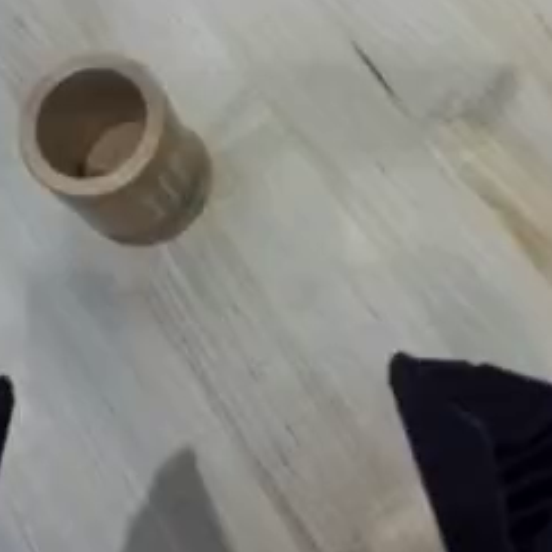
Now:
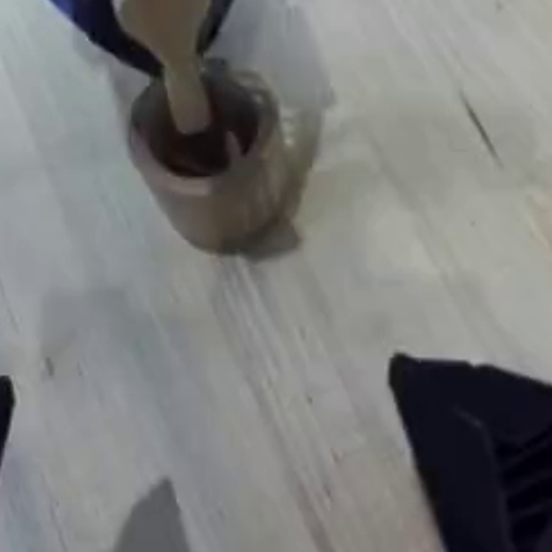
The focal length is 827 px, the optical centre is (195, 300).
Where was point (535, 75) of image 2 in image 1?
[421, 9]
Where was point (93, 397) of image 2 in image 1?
[41, 409]
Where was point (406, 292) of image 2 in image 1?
[328, 251]
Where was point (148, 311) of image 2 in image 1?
[80, 315]
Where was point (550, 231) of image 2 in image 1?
[460, 164]
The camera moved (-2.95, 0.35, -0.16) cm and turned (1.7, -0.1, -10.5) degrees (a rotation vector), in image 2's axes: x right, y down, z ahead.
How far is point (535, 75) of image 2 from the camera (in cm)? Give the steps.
In image 1: (421, 9)
Lens distortion: small
Without the rotation = (421, 9) rotated by (-1.7, 0.1, 10.5) degrees = (467, 82)
Parallax in x = 467 − 535 = -68 px
Pixels from centre = 467 − 195 = 272 px
Depth = (focal length × move right − pixels from centre × move ahead) ÷ parallax = (827 × (-2.95) − 272 × (-0.16)) ÷ (-68) = (-2439.65 − (-43.52)) ÷ (-68) = -2396.13 ÷ (-68) = 35.2 cm
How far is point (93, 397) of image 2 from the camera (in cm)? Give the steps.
In image 1: (41, 409)
Lens distortion: small
Without the rotation = (41, 409) rotated by (-1.7, 0.1, 10.5) degrees = (22, 404)
Parallax in x = 22 − 93 = -71 px
Pixels from centre = 22 − 195 = -173 px
Depth = (focal length × move right − pixels from centre × move ahead) ÷ parallax = (827 × (-2.95) − (-173) × (-0.16)) ÷ (-71) = (-2439.65 − 27.68) ÷ (-71) = -2467.33 ÷ (-71) = 34.8 cm
